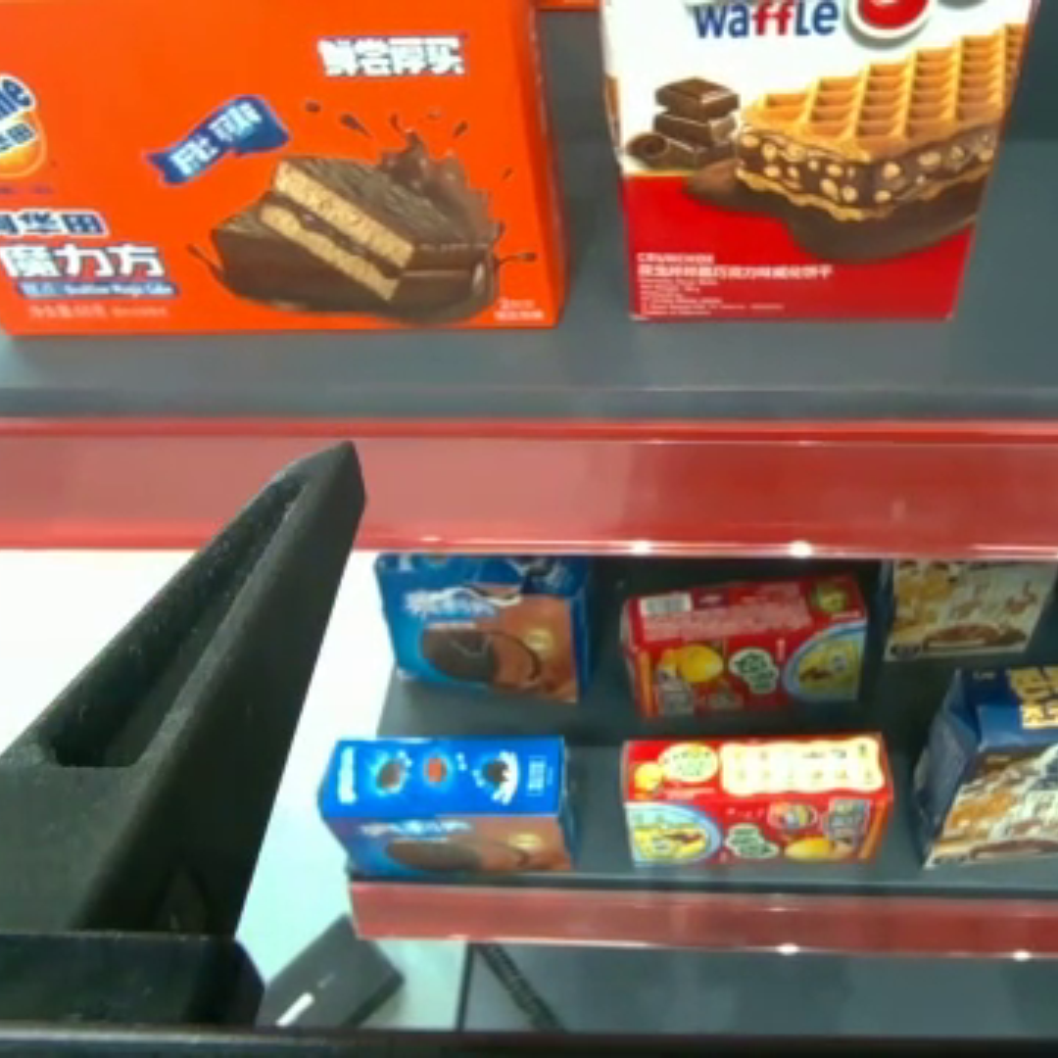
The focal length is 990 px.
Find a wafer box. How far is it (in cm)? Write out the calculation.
Pixel: (806, 113)
Edge pixels: (621, 160), (994, 160)
Apparent size = 994 - 621 = 373 px
True size: about 9.3 cm
Depth = focal length * true size / apparent size = 990 * 9.3 / 373 = 24.7 cm
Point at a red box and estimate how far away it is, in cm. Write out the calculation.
Pixel: (733, 797)
Edge pixels: (627, 803), (892, 796)
Apparent size = sqrt((892 - 627)^2 + (803 - 796)^2) = 265 px
True size: about 14.0 cm
Depth = focal length * true size / apparent size = 990 * 14.0 / 265 = 52.3 cm
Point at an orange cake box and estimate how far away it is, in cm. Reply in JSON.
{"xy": [183, 166], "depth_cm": 24.9}
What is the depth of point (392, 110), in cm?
23.3
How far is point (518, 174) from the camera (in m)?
0.245
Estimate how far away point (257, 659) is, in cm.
9.8
